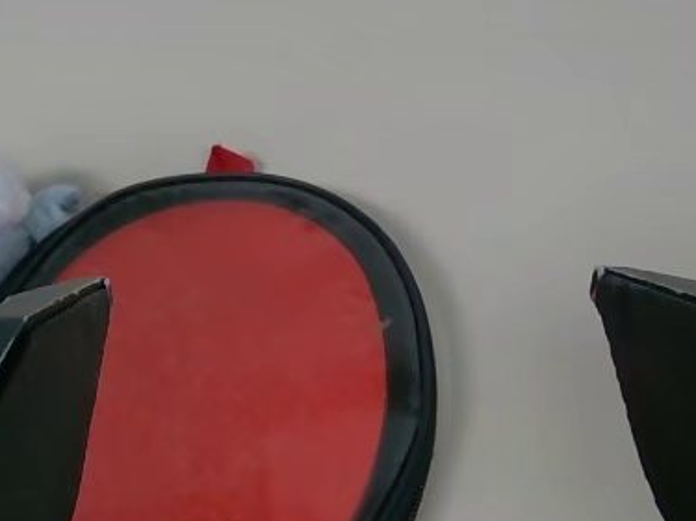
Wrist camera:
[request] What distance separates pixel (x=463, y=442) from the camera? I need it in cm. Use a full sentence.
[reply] Pixel (x=463, y=442) lies at roughly 24.8 cm from the camera.
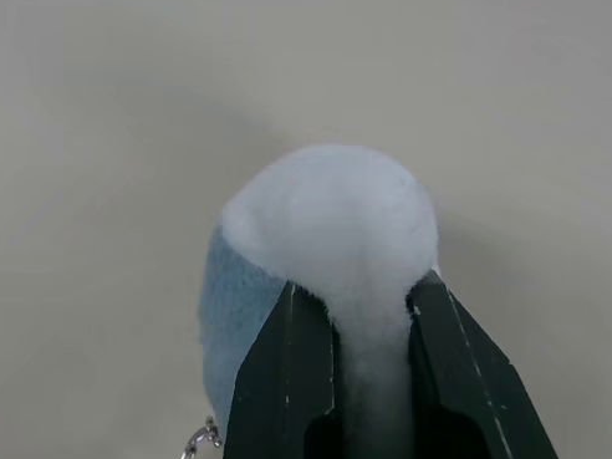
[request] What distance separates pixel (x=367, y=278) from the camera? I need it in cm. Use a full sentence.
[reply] Pixel (x=367, y=278) lies at roughly 7.3 cm from the camera.
